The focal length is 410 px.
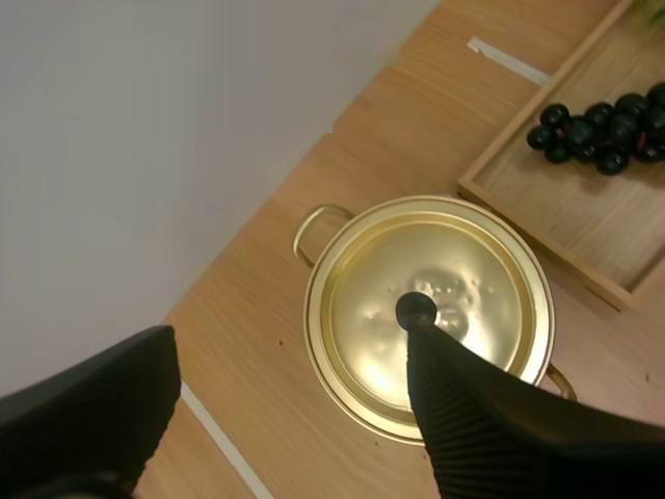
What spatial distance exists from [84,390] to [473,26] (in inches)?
17.55

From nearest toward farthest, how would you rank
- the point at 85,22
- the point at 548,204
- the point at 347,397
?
the point at 85,22, the point at 347,397, the point at 548,204

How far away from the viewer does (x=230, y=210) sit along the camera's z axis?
1.282 ft

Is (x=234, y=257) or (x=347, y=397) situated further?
(x=234, y=257)

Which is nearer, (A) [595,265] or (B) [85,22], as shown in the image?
(B) [85,22]

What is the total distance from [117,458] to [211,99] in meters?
0.259

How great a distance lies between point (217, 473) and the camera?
36.8 centimetres

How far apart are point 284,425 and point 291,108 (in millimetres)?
284

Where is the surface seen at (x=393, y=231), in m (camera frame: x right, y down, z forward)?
(0.040, -0.013, 0.303)

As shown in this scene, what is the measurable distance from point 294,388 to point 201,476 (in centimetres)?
12.2

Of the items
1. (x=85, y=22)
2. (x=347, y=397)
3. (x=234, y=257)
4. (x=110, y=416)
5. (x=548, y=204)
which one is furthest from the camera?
(x=234, y=257)

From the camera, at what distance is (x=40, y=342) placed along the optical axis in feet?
1.053

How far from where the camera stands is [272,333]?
1.265 ft

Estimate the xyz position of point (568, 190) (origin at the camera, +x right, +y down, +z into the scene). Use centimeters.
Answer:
(18.9, -4.7, 33.1)

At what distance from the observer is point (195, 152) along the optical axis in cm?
31.4

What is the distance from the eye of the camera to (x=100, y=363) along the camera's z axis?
8.7cm

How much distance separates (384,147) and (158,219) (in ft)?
0.715

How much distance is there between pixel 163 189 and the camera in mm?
314

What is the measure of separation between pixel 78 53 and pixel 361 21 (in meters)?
0.232

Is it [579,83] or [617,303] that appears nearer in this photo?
[617,303]

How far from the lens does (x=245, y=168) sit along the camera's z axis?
1.210ft

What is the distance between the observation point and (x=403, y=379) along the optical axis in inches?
10.77

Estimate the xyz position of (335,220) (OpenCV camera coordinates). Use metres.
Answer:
(-0.005, -0.026, 0.394)
